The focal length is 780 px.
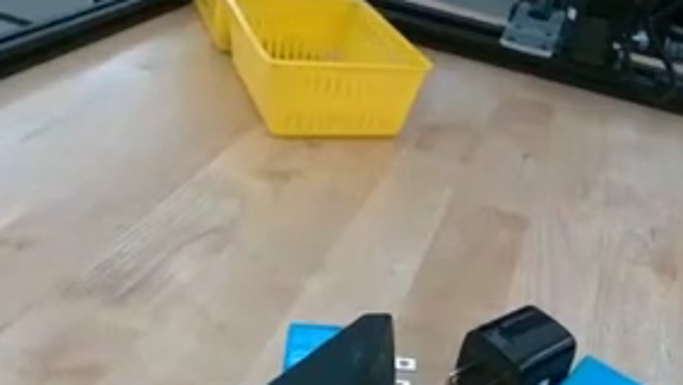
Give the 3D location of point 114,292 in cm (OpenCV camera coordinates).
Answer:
(-9.8, 4.4, 36.1)

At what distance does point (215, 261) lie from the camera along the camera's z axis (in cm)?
39.1

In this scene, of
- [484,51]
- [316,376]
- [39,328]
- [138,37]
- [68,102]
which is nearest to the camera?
[316,376]

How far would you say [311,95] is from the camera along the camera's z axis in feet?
1.645

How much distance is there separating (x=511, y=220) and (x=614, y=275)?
7.1cm

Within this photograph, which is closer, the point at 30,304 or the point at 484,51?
the point at 30,304

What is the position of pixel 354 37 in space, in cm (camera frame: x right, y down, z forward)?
(1.3, -12.2, 62.2)

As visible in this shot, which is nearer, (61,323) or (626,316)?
(61,323)

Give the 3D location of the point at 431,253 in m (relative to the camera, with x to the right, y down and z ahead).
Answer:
(0.050, 0.033, 0.418)

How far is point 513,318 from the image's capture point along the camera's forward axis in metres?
0.322

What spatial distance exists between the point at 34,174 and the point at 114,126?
73 mm

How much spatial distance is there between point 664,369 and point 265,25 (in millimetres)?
402

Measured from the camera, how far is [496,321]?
31.9 centimetres

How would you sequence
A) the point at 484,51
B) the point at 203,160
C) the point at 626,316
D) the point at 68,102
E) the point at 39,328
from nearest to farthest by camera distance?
the point at 39,328, the point at 626,316, the point at 203,160, the point at 68,102, the point at 484,51

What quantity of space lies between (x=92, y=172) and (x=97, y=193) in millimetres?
24

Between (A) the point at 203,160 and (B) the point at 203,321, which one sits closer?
(B) the point at 203,321

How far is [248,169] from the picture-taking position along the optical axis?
1.566 ft

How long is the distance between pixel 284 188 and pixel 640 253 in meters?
0.214

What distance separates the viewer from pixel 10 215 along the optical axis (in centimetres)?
40.3

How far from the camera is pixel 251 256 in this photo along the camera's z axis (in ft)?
1.307

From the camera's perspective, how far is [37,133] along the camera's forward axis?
0.482m

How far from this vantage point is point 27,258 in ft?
1.233

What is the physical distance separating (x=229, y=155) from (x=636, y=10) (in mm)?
413
